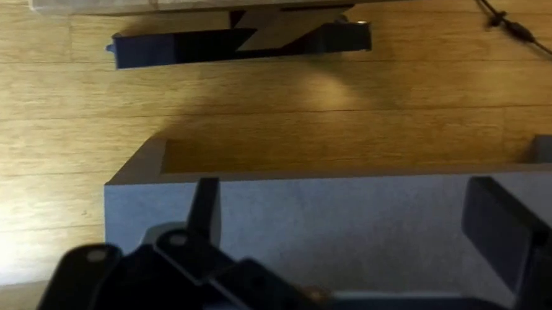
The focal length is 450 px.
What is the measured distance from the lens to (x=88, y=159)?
1128mm

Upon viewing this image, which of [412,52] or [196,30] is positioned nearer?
[196,30]

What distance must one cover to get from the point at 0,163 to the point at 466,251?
106.2 cm

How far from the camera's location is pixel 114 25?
3.624 ft

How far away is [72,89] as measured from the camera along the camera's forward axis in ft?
3.616

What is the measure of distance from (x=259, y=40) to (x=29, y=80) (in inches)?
24.50

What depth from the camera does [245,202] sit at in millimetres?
454

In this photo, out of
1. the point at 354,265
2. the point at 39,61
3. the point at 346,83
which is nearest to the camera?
the point at 354,265

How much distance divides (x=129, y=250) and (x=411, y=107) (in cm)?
100.6

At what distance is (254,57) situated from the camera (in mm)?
1161

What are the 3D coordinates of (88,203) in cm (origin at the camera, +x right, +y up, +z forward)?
(-47.7, -12.3, 113.9)

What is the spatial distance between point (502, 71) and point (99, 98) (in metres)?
1.100

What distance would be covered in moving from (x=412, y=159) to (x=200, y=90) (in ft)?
2.016

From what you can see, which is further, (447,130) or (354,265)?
(447,130)

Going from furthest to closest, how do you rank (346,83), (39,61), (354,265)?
1. (346,83)
2. (39,61)
3. (354,265)

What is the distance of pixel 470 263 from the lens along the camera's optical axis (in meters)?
0.515

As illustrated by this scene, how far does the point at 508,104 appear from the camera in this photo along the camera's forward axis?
132.3 cm

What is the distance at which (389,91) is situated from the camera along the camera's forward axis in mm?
1253

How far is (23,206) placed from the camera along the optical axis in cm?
111.1

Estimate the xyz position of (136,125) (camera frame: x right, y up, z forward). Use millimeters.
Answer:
(-355, 74, 1140)

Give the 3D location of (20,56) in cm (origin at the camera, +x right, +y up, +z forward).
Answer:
(-61.9, 23.9, 107.2)

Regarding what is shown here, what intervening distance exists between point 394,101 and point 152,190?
95.3cm
